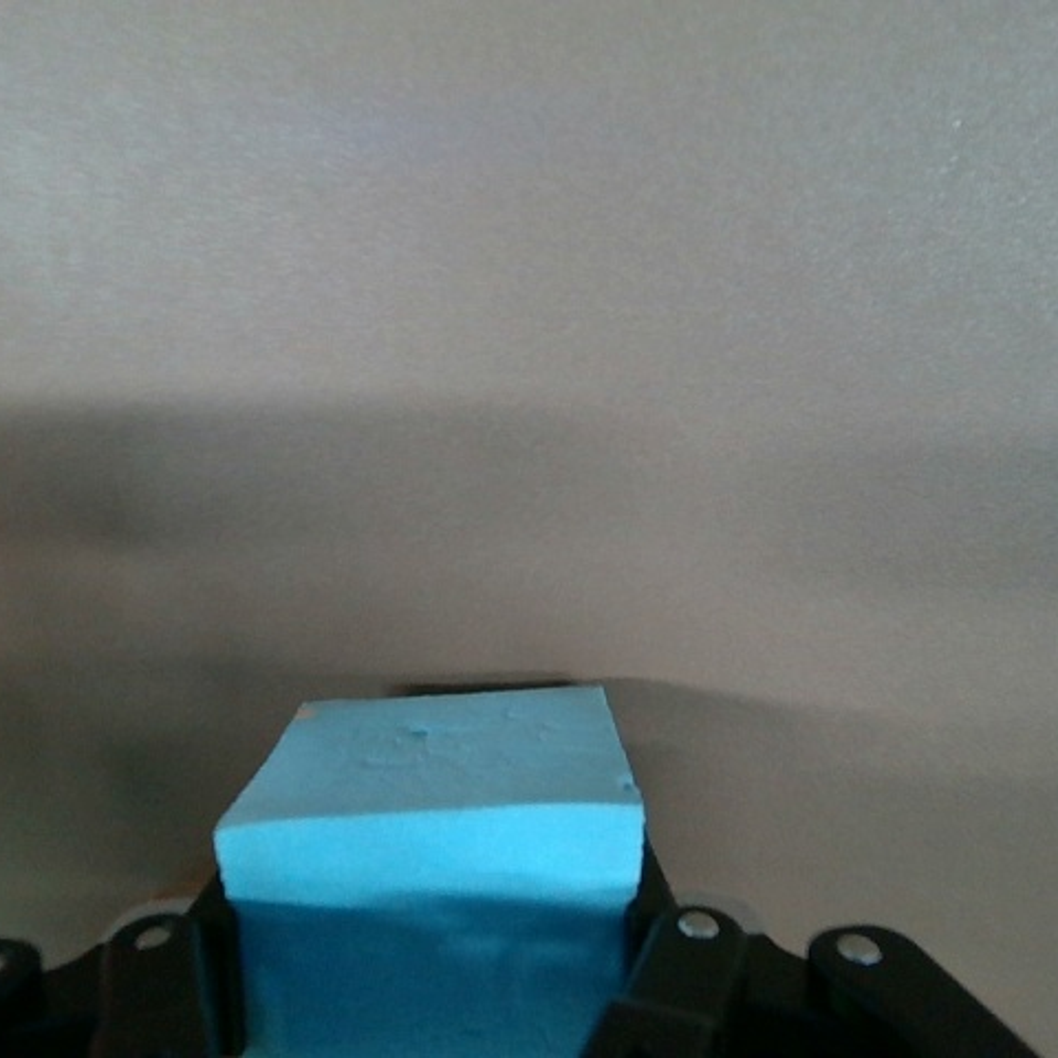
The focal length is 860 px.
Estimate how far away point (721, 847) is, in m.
0.194
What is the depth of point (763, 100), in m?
0.159
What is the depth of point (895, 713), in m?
0.180
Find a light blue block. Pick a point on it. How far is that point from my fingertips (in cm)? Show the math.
Where the fingertips would meet: pixel (449, 842), depth ~ 16.4 cm
Light blue block: pixel (428, 858), depth ~ 11.9 cm
Forward = object depth - fingertip depth = 11.9 - 16.4 = -4.5 cm
Right of the fingertips ~ 0.0 cm
Down from the fingertips ~ -1.4 cm
Distance = sqrt(forward**2 + right**2 + down**2) = sqrt((-4.5)**2 + 0.0**2 + (-1.4)**2) = 4.7 cm
